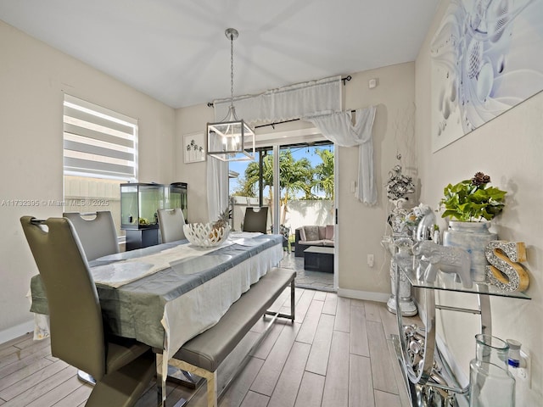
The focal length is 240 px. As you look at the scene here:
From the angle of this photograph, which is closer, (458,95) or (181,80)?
(458,95)

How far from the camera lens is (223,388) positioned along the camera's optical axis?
58.2 inches

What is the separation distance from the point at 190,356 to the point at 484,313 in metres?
1.43

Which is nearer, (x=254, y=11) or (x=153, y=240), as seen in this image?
(x=254, y=11)

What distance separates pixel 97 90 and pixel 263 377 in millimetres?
3586

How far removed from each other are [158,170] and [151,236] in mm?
1137

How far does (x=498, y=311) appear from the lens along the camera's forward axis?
44.7 inches

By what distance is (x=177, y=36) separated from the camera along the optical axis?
7.73ft

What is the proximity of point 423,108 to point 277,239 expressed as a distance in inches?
78.5

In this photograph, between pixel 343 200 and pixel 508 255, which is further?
pixel 343 200

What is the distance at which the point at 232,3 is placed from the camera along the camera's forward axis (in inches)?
77.5

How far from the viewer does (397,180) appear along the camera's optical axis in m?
2.61

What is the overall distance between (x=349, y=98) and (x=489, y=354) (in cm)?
284

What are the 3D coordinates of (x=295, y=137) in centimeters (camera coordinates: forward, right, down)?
(342, 35, -95)

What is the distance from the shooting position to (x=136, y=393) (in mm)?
1209

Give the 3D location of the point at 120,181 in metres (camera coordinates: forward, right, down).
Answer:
(3.32, -2.13, -0.32)

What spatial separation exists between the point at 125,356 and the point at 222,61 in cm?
289

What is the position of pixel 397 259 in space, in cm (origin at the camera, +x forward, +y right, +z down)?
(133, 71, 31)

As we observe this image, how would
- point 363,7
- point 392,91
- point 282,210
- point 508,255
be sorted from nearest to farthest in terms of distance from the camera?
point 508,255 < point 363,7 < point 392,91 < point 282,210

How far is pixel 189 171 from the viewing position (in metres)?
4.07

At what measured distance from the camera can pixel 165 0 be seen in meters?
1.94

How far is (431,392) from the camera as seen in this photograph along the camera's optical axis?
4.52 ft

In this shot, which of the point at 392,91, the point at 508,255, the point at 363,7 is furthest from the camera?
the point at 392,91
